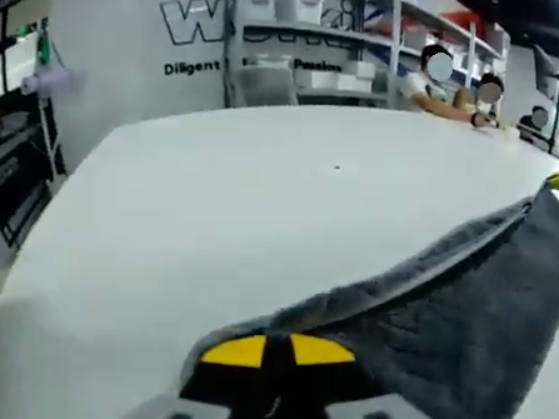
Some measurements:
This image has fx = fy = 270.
Query: The spot at pixel column 219, row 121 and the gray towel near column 464, row 322: distance? Report lengths in millimetres. A rough figure will do.
Result: Straight line: 721 millimeters.
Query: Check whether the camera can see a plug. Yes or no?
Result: No.
Query: Tell me how far into the scene the table near column 270, row 203 sits, measured from the camera. Report lengths in millimetres. A rough figure will do.
Result: 322 millimeters or so.
